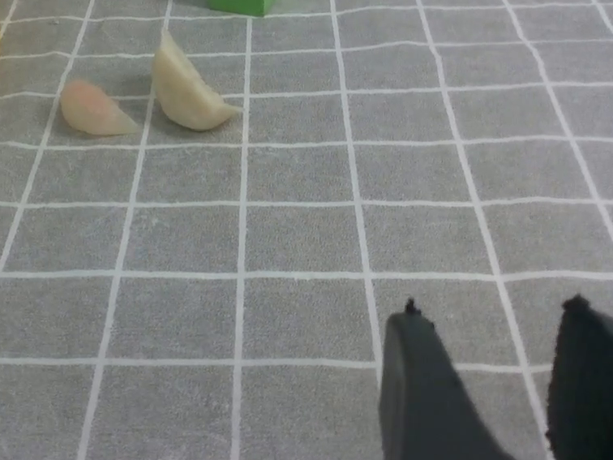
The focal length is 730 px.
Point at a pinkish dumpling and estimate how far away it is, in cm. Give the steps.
Pixel: (95, 109)
Endpoints: (64, 87), (116, 134)
Span in the image = √((116 - 64)² + (134 - 87)²) = 70 px
Real span ≈ 3.5 cm
Distance from the camera = focal length · real span / span in the image = 730 · 3.5 / 70 = 36.5 cm
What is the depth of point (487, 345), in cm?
25.8
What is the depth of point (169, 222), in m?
0.313
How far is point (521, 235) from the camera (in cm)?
29.5
